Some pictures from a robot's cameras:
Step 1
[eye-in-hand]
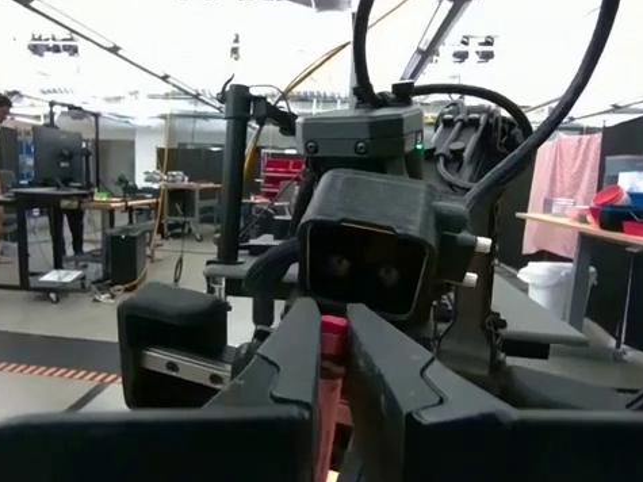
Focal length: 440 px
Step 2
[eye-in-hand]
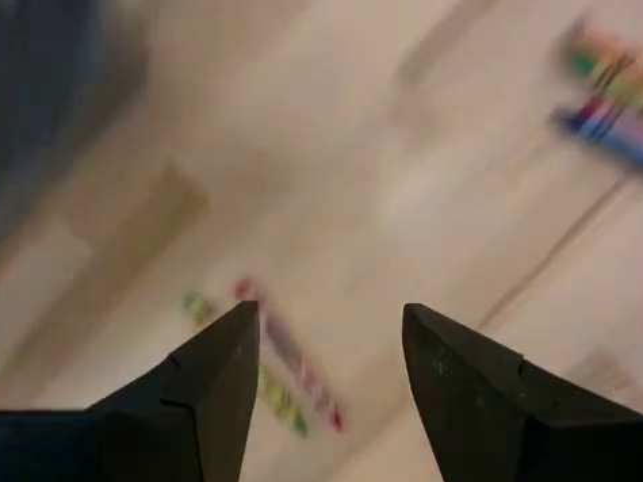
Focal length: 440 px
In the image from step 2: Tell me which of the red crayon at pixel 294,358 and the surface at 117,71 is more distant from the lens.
The red crayon at pixel 294,358 is the farther one.
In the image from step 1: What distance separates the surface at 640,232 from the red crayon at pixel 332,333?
That's roughly 2.44 m.
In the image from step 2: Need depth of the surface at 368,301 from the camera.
That's 0.21 m.
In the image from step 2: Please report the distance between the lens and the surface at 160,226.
The surface at 160,226 sits about 0.19 m away.
